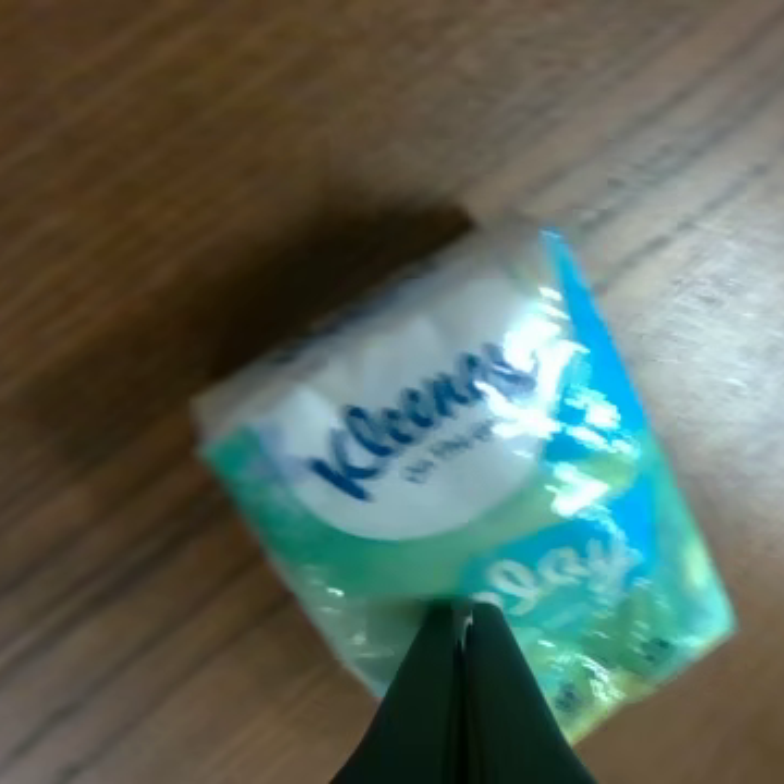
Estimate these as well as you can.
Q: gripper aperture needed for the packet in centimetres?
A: 5.1
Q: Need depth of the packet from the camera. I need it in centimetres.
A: 8.6
